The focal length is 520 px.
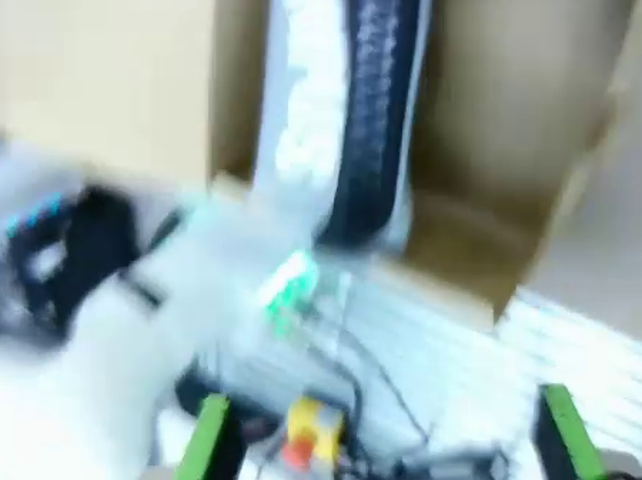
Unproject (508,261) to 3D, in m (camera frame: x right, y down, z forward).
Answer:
(0.108, 0.012, 0.286)

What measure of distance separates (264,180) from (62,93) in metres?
0.148

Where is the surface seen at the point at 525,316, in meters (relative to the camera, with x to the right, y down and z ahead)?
(0.200, 0.074, 0.480)

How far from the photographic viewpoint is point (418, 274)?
0.265 m

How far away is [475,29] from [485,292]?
142 mm

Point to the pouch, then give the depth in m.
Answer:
(316, 61), 0.226 m

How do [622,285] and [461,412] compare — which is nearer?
[622,285]

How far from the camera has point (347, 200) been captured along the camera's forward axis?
0.714ft

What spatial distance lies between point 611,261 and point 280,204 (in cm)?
19.8

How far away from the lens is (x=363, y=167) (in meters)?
0.206

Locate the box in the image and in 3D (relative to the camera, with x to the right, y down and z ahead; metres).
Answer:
(500, 90), at (0.098, -0.084, 0.269)

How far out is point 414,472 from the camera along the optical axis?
26.40 inches

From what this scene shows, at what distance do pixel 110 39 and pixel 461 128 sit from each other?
20.8 centimetres

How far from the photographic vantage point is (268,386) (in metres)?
0.764

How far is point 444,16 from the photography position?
0.264m

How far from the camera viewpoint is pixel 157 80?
26.9 centimetres

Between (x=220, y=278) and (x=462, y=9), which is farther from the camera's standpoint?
(x=220, y=278)

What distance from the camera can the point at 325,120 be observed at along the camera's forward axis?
0.238m

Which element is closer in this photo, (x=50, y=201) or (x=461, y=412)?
(x=461, y=412)
